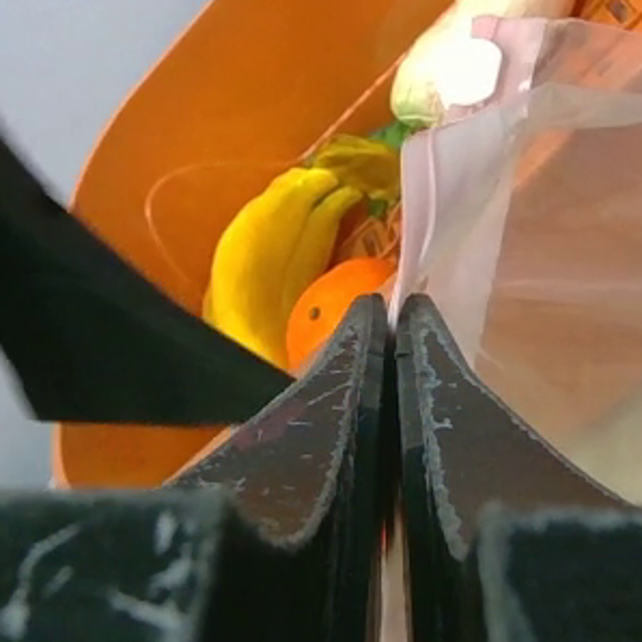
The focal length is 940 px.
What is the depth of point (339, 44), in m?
0.546
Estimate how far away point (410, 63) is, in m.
0.522
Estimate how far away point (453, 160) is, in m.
0.167
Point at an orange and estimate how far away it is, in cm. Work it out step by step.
Location: (315, 302)
Opposite edges: (286, 349), (370, 259)
Apparent size = sqrt((370 - 286)^2 + (349 - 259)^2) = 123 px
Actual size: about 5.9 cm
Distance from the camera = focal length * actual size / apparent size = 940 * 5.9 / 123 = 45.1 cm
